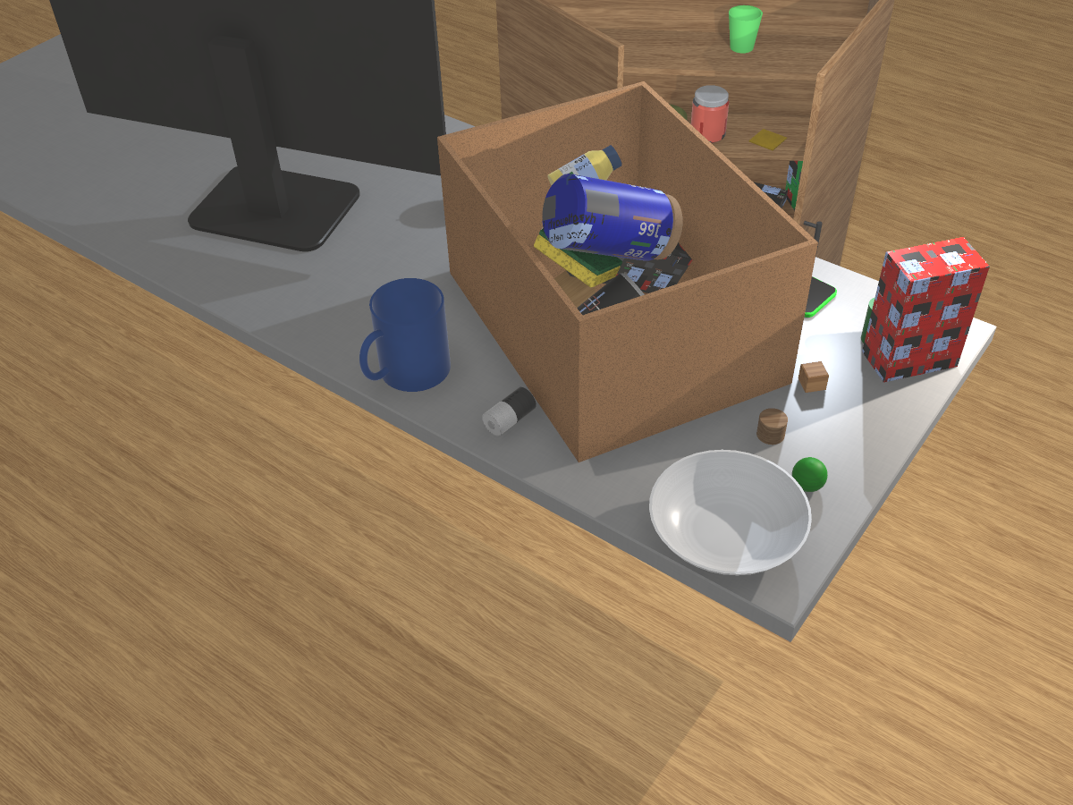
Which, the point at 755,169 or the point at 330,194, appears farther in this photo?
the point at 755,169

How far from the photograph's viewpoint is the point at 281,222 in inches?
66.98

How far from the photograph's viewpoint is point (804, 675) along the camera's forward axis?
6.852ft

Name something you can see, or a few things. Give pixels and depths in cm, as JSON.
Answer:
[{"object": "jar", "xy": [611, 218], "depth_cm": 132.5}, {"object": "box", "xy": [924, 309], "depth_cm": 137.3}]

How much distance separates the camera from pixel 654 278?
153.0cm

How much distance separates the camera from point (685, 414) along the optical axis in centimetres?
139.6

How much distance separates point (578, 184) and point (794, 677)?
1.152 meters

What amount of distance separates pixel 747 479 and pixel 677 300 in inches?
8.86

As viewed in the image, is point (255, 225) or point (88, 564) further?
point (88, 564)

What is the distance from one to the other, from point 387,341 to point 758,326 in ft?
1.456

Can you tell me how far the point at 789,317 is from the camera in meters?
1.363

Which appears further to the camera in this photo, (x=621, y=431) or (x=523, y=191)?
(x=523, y=191)

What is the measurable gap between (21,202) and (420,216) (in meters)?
0.618

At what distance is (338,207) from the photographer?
172.5 centimetres

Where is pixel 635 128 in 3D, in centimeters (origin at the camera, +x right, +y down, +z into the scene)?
(13.6, -37.7, 159.1)

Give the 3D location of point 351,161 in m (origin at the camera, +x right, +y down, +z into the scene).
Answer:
(-0.292, -0.381, 1.829)

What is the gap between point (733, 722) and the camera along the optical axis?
202.6 centimetres

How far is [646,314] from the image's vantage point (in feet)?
4.096
